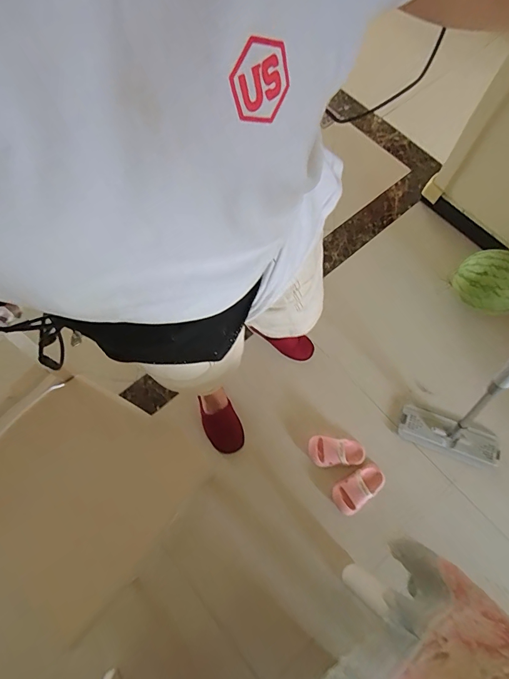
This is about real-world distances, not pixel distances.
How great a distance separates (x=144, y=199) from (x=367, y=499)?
1187 millimetres

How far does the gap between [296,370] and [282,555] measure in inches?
22.98

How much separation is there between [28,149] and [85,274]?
8.4cm

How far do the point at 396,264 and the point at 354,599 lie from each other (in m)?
1.149

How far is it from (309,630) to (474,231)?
1.509 m

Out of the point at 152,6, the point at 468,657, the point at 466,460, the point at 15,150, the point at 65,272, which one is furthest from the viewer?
the point at 466,460

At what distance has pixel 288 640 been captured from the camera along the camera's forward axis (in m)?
1.117

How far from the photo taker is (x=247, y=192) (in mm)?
268

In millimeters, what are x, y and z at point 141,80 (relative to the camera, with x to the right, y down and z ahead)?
(-57, -130, 197)

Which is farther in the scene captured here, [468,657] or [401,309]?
[401,309]

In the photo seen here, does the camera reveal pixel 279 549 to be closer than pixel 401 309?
Yes

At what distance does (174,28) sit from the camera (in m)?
0.182

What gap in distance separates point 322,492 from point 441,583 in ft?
2.168

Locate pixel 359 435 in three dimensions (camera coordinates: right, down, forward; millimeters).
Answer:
(357, 325, 1328)

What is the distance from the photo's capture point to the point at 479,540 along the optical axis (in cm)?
120.2

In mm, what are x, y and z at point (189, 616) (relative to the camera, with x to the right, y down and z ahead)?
(-190, 813, 1152)

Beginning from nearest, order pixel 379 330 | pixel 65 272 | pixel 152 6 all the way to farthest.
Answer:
pixel 152 6, pixel 65 272, pixel 379 330

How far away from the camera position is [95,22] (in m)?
0.178

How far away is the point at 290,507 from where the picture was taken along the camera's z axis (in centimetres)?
123.9

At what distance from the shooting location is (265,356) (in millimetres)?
1374

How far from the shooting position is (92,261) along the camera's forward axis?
0.259m

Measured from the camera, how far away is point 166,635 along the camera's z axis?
1.126 m

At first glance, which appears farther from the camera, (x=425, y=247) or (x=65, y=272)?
(x=425, y=247)
